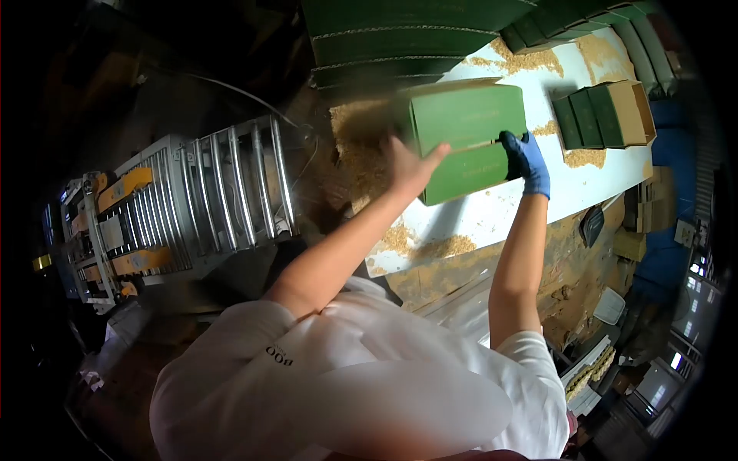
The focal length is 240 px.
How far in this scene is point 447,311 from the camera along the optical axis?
1423 millimetres

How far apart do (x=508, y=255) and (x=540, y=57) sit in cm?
79.4

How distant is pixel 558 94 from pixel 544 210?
2.115ft

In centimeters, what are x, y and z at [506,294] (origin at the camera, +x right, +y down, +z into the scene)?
(23.7, 12.3, 34.7)

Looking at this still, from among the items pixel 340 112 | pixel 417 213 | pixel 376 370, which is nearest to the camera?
pixel 376 370

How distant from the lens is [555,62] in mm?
549

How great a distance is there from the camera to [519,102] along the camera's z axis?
343 millimetres

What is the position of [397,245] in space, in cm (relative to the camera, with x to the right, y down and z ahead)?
(7.2, 5.8, 62.1)

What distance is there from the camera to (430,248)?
638 millimetres

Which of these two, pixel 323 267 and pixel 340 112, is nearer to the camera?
pixel 323 267

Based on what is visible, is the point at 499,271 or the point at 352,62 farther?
the point at 499,271

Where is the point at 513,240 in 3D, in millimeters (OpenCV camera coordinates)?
(271, 32, 387)

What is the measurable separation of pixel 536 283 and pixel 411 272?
120.1 centimetres

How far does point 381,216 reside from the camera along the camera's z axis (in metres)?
0.366

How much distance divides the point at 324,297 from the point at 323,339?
0.417ft

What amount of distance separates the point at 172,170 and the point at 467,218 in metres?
0.953

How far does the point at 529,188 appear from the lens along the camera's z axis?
15.13 inches

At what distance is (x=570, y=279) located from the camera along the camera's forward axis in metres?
1.804

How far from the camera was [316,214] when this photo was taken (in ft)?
4.430

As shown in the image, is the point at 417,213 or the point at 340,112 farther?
the point at 417,213

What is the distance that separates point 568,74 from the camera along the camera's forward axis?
56.5cm

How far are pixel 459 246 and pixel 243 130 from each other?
753 mm

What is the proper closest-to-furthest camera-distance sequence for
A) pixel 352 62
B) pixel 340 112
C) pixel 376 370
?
pixel 376 370
pixel 352 62
pixel 340 112
